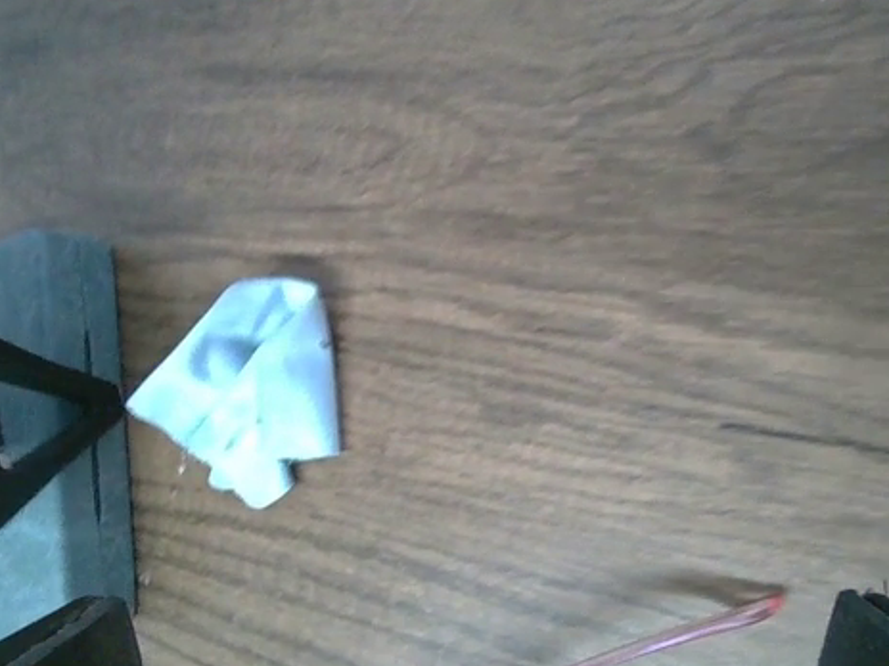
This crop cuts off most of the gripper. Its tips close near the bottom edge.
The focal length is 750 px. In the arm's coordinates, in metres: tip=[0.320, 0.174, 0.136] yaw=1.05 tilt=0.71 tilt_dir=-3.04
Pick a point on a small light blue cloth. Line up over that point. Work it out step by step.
Small light blue cloth: pixel (244, 397)
Going straight down, the gripper lands at: (681, 545)
Offset right in the picture ≈ -0.137 m
Offset up in the picture ≈ 0.044 m
Picture right, in the arm's axes = (cos(yaw), sin(yaw)) = (cos(1.05), sin(1.05)) = (0.498, 0.867)
Picture up, in the arm's axes = (-sin(yaw), cos(yaw)) = (-0.867, 0.498)
Move = offset right * picture right + offset up * picture up = -0.137 * (0.498, 0.867) + 0.044 * (-0.867, 0.498) = (-0.106, -0.097) m
Goal = tip + move = (0.320, 0.174) + (-0.106, -0.097) = (0.214, 0.077) m
Length of the move = sqrt((-0.106)^2 + (-0.097)^2) = 0.144 m
Lined up to begin with (within 0.02 m)? 0.144 >= 0.02, so no
